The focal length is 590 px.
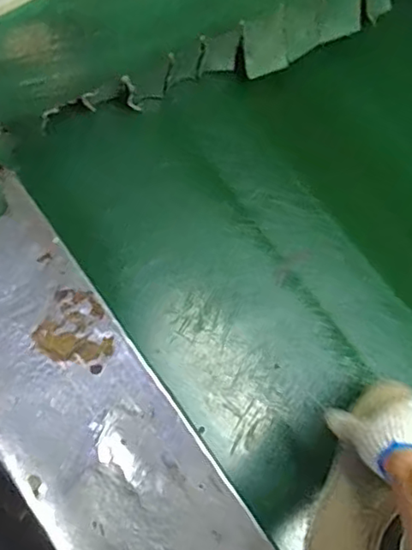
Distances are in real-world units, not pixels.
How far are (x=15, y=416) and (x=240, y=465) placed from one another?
31.7 centimetres

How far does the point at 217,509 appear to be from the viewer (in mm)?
771

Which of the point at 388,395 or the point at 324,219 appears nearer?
the point at 388,395

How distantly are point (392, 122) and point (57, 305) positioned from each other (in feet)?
2.06

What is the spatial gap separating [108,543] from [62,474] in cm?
10.2

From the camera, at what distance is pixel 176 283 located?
35.08 inches

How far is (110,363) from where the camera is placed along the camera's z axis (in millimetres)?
796

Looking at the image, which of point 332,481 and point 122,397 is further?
point 122,397

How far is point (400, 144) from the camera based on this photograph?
101.0 cm

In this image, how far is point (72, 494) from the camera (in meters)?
0.76

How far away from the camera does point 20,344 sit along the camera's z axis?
791 millimetres

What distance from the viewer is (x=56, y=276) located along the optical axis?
0.81m

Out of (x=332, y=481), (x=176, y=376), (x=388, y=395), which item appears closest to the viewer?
(x=332, y=481)

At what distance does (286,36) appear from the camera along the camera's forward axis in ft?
3.11

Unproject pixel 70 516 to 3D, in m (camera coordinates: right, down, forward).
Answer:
(-0.175, 0.307, 0.751)

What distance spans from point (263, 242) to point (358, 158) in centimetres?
23.9

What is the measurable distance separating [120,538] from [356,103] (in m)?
0.77

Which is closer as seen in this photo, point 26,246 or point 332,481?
point 332,481

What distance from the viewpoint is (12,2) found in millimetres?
594

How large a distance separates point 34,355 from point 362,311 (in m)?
0.48

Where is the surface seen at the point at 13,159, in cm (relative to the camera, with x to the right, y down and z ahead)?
(-29.2, -17.4, 85.9)

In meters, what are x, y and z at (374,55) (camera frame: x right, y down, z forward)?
(0.278, -0.369, 1.015)

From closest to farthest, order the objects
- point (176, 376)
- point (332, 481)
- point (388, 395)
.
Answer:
point (332, 481)
point (388, 395)
point (176, 376)
